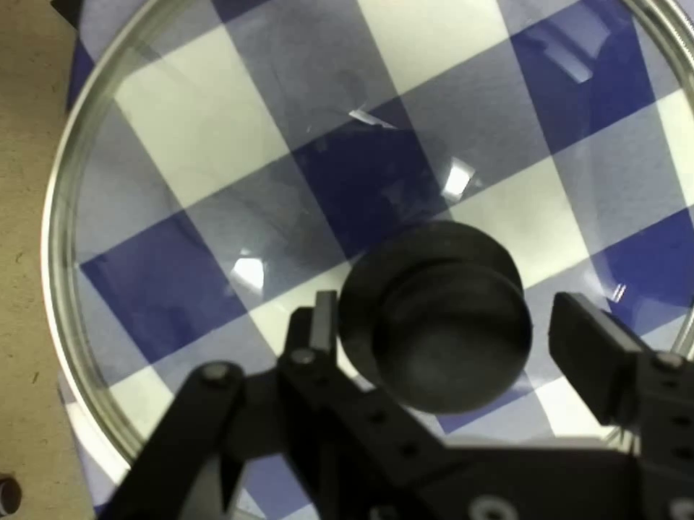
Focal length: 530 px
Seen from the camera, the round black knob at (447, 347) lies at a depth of 14.6 centimetres.
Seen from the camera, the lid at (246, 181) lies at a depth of 18.0 centimetres.
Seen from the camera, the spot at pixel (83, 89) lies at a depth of 16.4 centimetres.
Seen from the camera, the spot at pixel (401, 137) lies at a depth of 18.2 centimetres.
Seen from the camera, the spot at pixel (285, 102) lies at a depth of 17.4 centimetres.
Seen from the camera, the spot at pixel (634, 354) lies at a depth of 12.8 centimetres.
